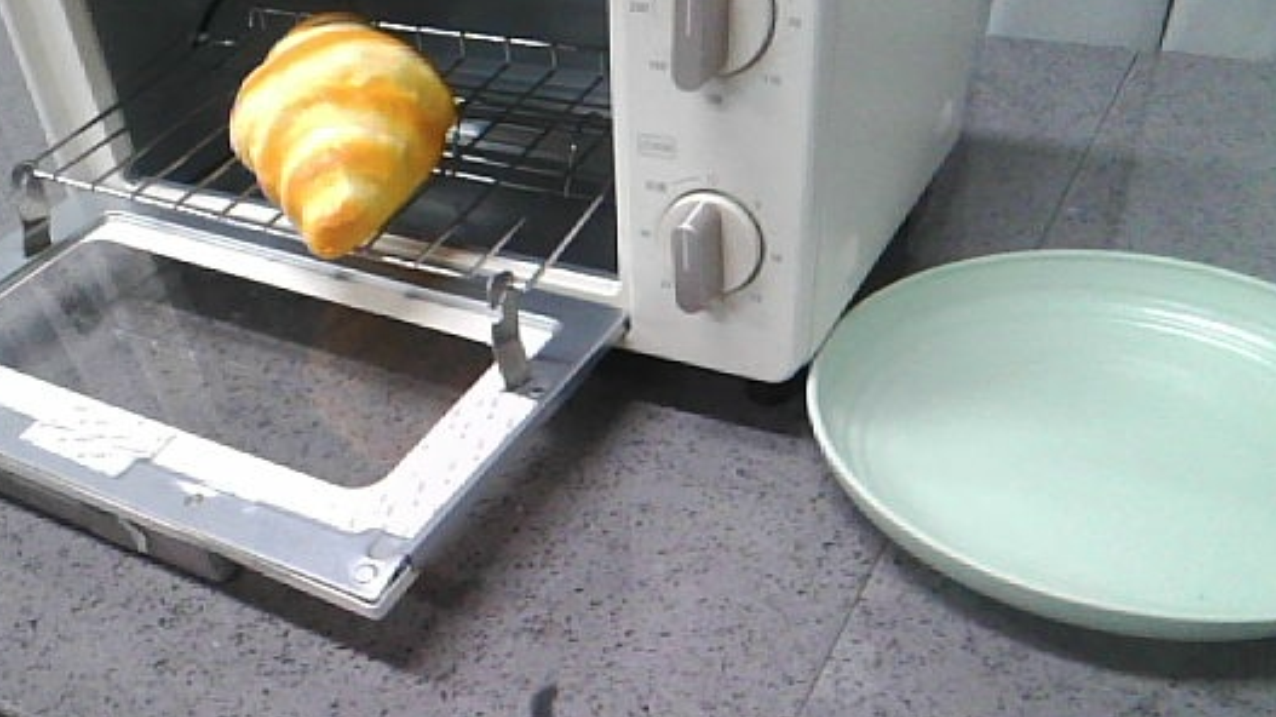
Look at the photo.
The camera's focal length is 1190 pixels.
After a horizontal flip of the image, would the oven @ <696, 136> sit on the right side of the bread @ <342, 117>?
Answer:
no
A crop window is centered on the oven @ <696, 136>. To re-center it on the bread @ <342, 117>, which way should it slide, left or right?
Answer:
left
